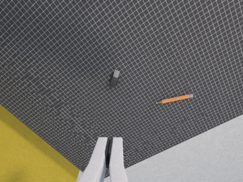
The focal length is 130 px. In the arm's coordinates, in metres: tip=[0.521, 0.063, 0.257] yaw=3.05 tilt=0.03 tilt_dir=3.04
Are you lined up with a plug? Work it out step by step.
Plug: at (114, 79)
Going straight down, the gripper lands at: (117, 82)
Gap right in the image: about -0.006 m
Gap up in the image: about 0.009 m
Image right, in the arm's axes = (cos(yaw), sin(yaw)) = (cos(3.05), sin(3.05)) = (-0.996, 0.091)
Image up, in the arm's axes = (-sin(yaw), cos(yaw)) = (-0.091, -0.996)
Move = gap right * image right + gap up * image up = -0.006 * (-0.996, 0.091) + 0.009 * (-0.091, -0.996) = (0.005, -0.010) m
Goal = tip + move = (0.521, 0.063) + (0.005, -0.010) = (0.526, 0.053) m
Length of the move = sqrt(0.005^2 + (-0.010)^2) = 0.011 m
Lined up (within 0.02 m)? 0.011 < 0.02, so yes
